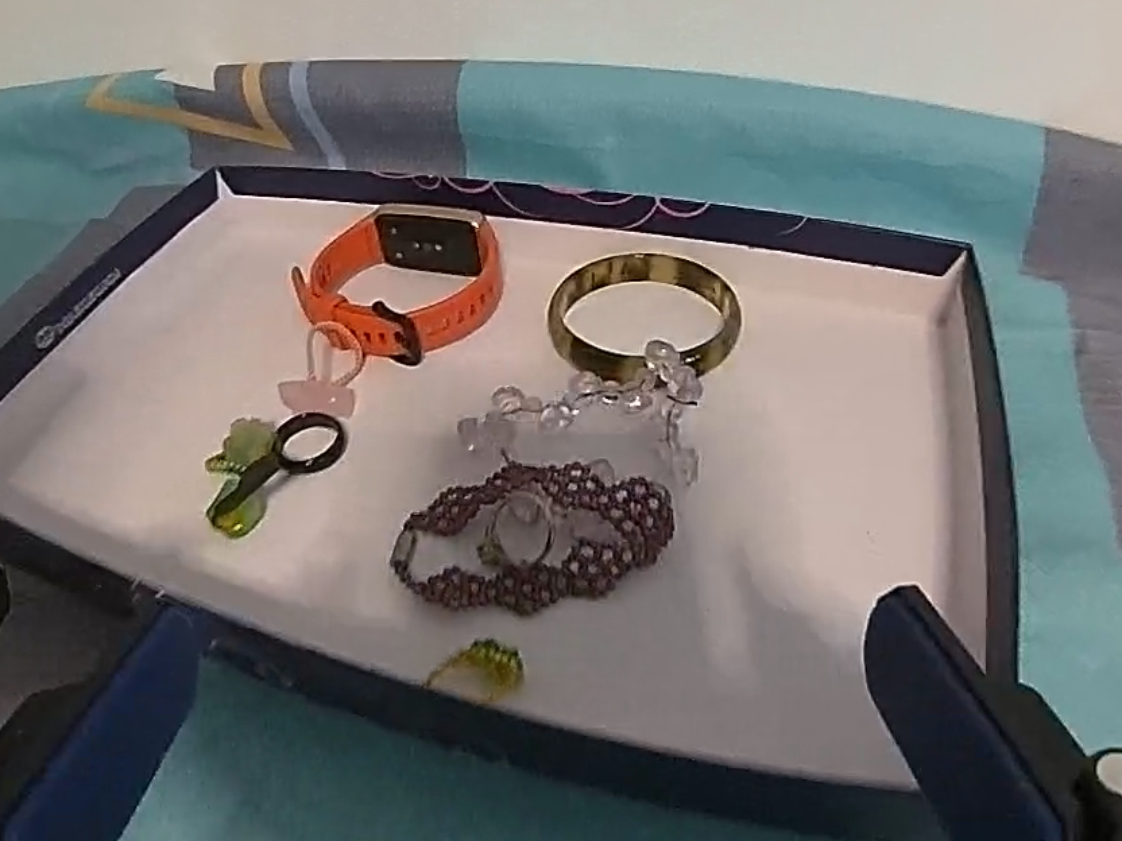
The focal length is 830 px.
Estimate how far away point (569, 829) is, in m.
0.15
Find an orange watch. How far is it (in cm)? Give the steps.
Pixel: (451, 241)
Opposite edges: (330, 322), (494, 234)
Size in pixels = √((494 − 330)² + (322 − 234)²) = 186 px
Real size ≈ 6.4 cm
Depth = focal length × real size ÷ size in pixels = 830 × 6.4 ÷ 186 = 28.6 cm
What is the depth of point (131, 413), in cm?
25.4
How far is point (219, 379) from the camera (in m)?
0.26
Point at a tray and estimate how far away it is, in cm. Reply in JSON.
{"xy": [847, 430], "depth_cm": 22.5}
